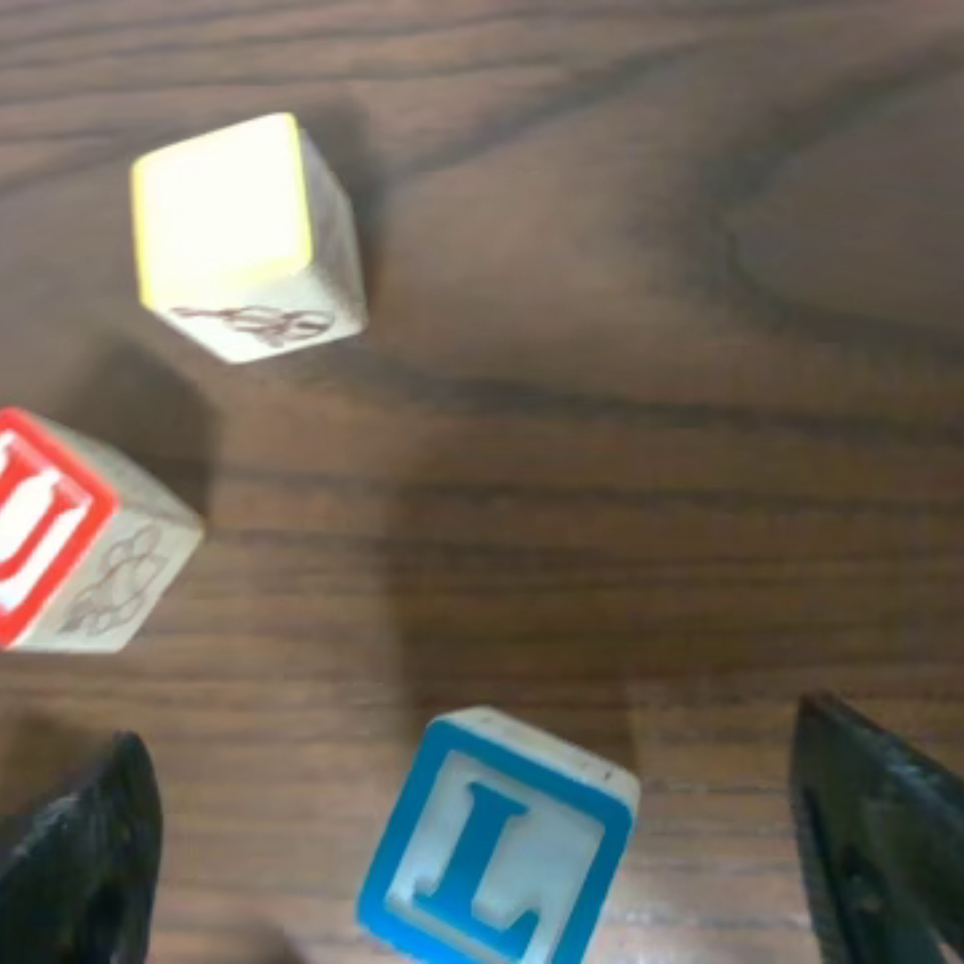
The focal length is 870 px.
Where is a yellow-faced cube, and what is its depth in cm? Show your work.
Location: (245, 215)
Edges: (215, 132), (272, 355)
Span in the image = √((272 − 215)² + (355 − 132)²) = 230 px
Physical span ≈ 4.1 cm
Depth = focal length × physical span ÷ span in the image = 870 × 4.1 ÷ 230 = 15.5 cm
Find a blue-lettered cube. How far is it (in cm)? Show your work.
Location: (512, 820)
Edges: (393, 809), (605, 893)
Span in the image = √((605 − 393)² + (893 − 809)²) = 228 px
Physical span ≈ 3.0 cm
Depth = focal length × physical span ÷ span in the image = 870 × 3.0 ÷ 228 = 11.4 cm
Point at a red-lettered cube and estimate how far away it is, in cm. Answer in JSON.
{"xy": [54, 539], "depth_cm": 14.0}
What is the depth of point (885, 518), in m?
0.141
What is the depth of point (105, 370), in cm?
18.1
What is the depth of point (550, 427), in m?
0.157
